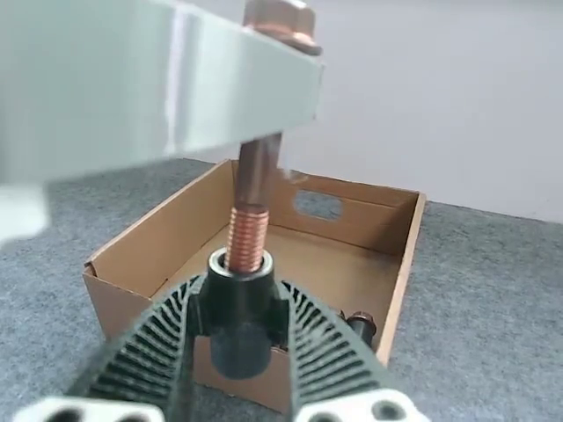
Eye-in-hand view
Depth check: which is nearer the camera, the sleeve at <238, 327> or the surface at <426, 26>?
The sleeve at <238, 327>.
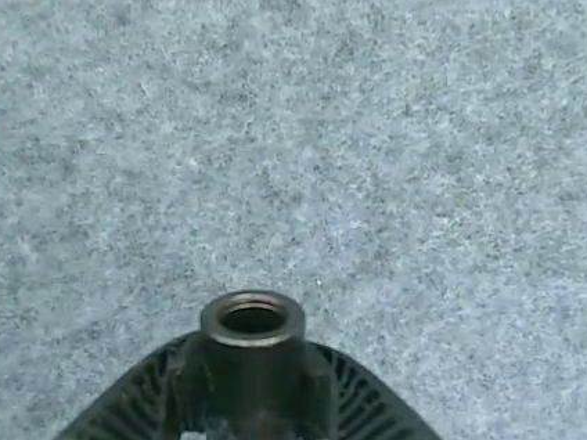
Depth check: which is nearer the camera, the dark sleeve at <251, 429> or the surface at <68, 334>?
The dark sleeve at <251, 429>.
